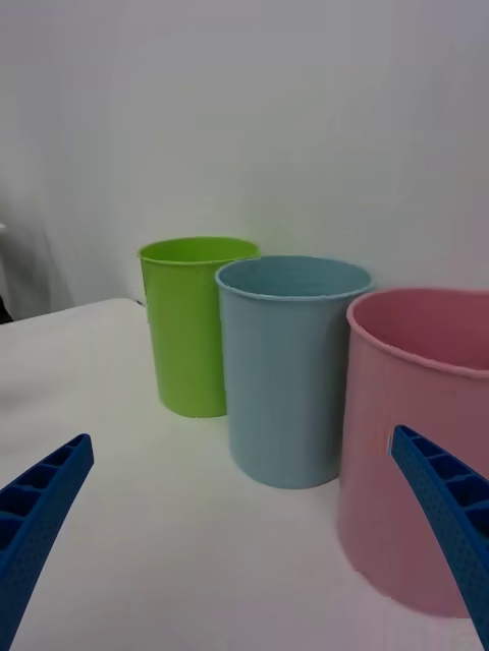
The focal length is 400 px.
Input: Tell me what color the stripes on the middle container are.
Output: It's plain, with no stripes.
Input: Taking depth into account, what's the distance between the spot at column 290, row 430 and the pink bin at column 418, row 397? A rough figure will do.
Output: Approximately 18 cm.
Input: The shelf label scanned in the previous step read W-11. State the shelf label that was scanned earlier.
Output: The scanned shelf label was W-11.
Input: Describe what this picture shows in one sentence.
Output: Three open bins, one green, one light blue and one pink, stand in a row on a white surface by a pale wall, with blue gripper fingers at the edges of the view.
